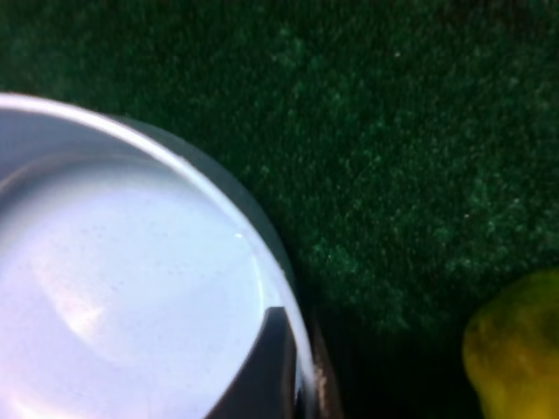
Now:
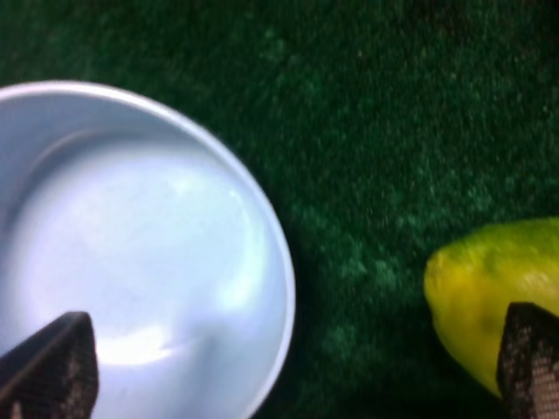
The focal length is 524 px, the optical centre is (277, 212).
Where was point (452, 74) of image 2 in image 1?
[513, 79]
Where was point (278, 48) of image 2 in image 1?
[295, 49]
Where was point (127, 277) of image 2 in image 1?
[108, 337]
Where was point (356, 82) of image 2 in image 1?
[393, 90]
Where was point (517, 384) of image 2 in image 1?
on the gripper
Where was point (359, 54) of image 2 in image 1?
[396, 55]
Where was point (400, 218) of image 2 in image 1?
[451, 260]
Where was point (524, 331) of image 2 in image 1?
on the gripper
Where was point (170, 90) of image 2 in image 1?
[162, 103]
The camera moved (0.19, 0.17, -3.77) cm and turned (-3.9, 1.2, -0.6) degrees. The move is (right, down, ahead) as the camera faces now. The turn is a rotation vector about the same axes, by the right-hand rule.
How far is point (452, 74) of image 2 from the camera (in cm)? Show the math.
Match in image 1: (513, 79)
Lens distortion: small
Corrected for the turn = (513, 79) rotated by (3.9, -1.2, 0.6) degrees = (506, 44)
Disparity in x = 506 - 452 = 54 px
Pixels from centre = 506 - 277 = 229 px
Depth = (focal length × move right - pixels from centre × move ahead) / disparity = (524 × 0.19 - 229 × (-3.77)) / 54 = (99.56 - (-863.33)) / 54 = 962.89 / 54 = 17.8 cm
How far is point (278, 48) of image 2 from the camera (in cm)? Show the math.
Match in image 1: (295, 49)
Lens distortion: small
Corrected for the turn = (295, 49) rotated by (3.9, -1.2, 0.6) degrees = (286, 9)
Disparity in y = 9 - 48 = -39 px
Pixels from centre = 9 - 212 = -203 px
Depth = (focal length × move down - pixels from centre × move ahead) / disparity = (524 × 0.17 - (-203) × (-3.77)) / (-39) = (89.08 - 765.31) / (-39) = -676.23 / (-39) = 17.3 cm
